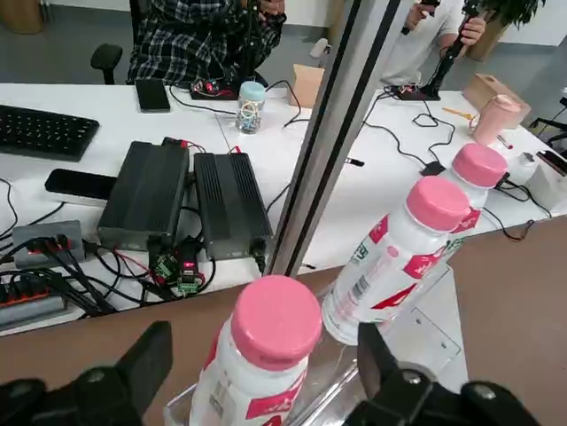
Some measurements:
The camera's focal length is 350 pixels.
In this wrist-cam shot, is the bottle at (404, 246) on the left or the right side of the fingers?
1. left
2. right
2. right
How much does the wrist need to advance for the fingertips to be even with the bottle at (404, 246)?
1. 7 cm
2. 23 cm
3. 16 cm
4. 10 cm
4. 10 cm
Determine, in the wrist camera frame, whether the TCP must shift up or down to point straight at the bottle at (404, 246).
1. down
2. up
2. up
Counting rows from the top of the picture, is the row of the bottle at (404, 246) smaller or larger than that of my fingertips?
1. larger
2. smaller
2. smaller
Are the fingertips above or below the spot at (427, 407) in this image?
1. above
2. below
1. above
